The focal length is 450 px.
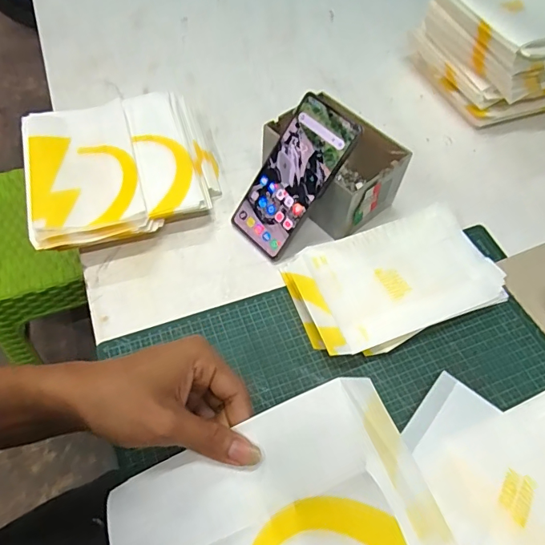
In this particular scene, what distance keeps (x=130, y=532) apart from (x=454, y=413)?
0.907 ft

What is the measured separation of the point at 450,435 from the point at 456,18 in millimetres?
546

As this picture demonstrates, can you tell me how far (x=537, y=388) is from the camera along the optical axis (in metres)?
0.429

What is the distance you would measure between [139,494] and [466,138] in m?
0.602

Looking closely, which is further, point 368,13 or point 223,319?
point 368,13

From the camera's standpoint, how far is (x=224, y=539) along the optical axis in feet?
0.899

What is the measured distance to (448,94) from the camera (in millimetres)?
673

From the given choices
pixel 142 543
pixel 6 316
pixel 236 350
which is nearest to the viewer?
pixel 142 543

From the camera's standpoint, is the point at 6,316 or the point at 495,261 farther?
the point at 6,316

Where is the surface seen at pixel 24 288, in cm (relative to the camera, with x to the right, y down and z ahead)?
(-39.0, 2.5, 71.4)

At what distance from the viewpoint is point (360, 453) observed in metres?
0.270

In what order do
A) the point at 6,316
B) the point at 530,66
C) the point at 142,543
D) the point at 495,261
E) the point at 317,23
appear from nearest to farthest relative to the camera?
1. the point at 142,543
2. the point at 495,261
3. the point at 530,66
4. the point at 6,316
5. the point at 317,23

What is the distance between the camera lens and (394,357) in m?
0.439

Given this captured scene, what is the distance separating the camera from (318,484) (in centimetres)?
27.4

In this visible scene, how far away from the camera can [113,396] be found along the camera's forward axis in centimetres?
28.0

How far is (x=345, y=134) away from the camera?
17.45 inches

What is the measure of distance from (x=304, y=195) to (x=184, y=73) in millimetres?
407

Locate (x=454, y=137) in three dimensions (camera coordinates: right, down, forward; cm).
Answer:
(25.6, -19.0, 64.0)

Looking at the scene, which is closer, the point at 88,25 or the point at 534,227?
the point at 534,227

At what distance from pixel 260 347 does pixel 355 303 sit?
4.02 inches

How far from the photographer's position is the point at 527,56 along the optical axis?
0.555m

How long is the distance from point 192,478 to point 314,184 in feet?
0.964

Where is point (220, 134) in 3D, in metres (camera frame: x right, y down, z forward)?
(-0.069, -0.184, 0.605)
